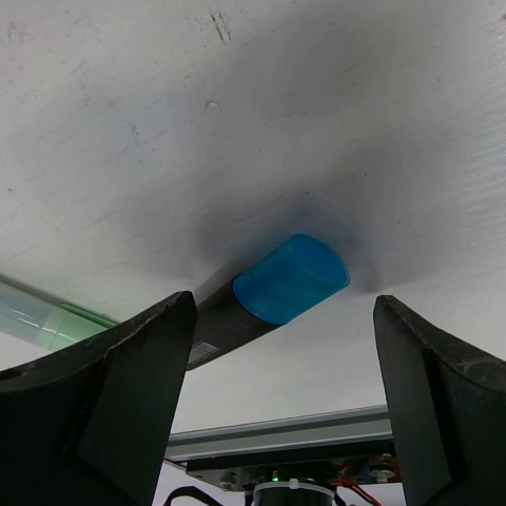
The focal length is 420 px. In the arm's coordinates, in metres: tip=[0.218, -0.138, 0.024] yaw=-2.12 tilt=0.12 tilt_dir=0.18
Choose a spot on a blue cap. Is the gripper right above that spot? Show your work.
Blue cap: pixel (290, 277)
Going straight down, the gripper lands at: (282, 303)
Offset right in the image ≈ 0.002 m
Offset up in the image ≈ 0.019 m
Image right, in the arm's axes = (cos(yaw), sin(yaw)) = (cos(-2.12), sin(-2.12)) = (-0.522, -0.853)
Image up, in the arm's axes = (-sin(yaw), cos(yaw)) = (0.853, -0.522)
Move = offset right · image right + offset up · image up = 0.002 · (-0.522, -0.853) + 0.019 · (0.853, -0.522) = (0.015, -0.012) m
Goal = tip + move = (0.218, -0.138) + (0.015, -0.012) = (0.233, -0.150) m
Length of the move = √(0.015² + (-0.012)²) = 0.019 m
Lined up (within 0.02 m)? 0.019 < 0.02, so yes
